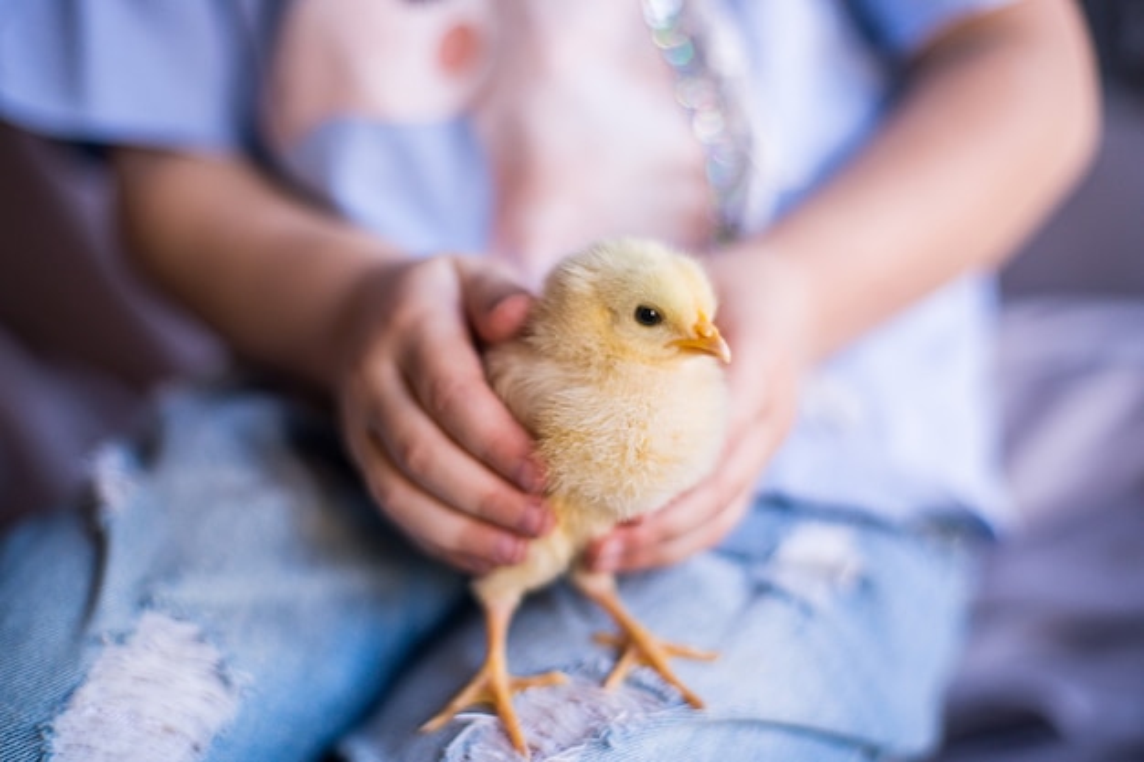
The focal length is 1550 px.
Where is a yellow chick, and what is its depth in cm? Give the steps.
Position in the image: (605, 433)
Endpoints: (521, 751), (653, 243)
Size in the image = √((653 − 521)² + (751 − 243)²) = 525 px
True size ≈ 10.0 cm
Distance = focal length × true size / size in the image = 1550 × 10.0 / 525 = 29.5 cm
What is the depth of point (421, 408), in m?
0.319
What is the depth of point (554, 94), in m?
0.385
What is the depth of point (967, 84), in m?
0.395
